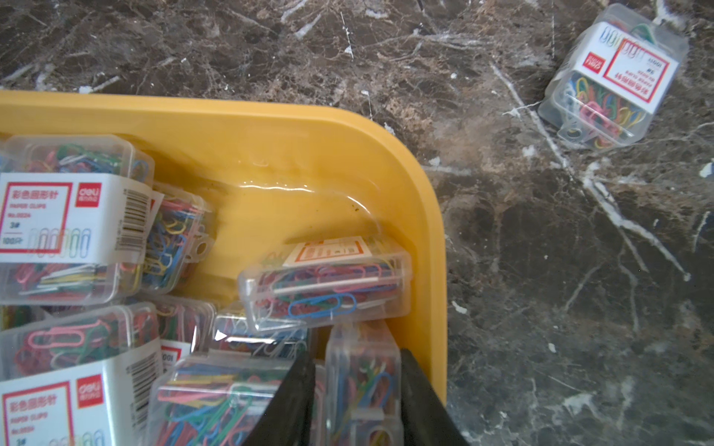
> Depth to the storage box at (428, 239), please. Tell me briefly.
I'd estimate 92 mm.
> How far does the camera sit from the spot at (162, 351)? Tell me briefly.
117 mm or so.
> Quick one: depth of the tilted case at (323, 286)? Tell me briefly.
About 100 mm.
